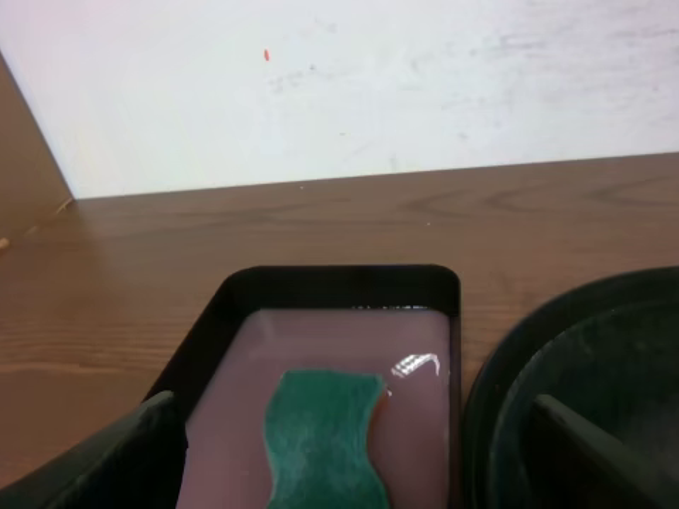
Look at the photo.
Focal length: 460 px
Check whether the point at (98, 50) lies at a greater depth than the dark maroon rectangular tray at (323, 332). yes
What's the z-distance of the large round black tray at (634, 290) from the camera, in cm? about 33.3 centimeters
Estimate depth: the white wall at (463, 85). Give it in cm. about 53.1 centimeters
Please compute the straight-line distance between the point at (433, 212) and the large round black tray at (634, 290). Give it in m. about 0.220 meters
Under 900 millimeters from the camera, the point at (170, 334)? yes
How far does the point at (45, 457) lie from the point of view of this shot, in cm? about 30.6 centimeters
